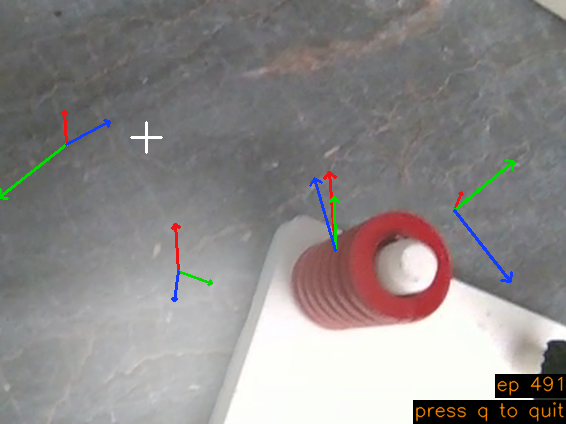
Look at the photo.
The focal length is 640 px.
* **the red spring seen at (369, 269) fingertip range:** 3 in
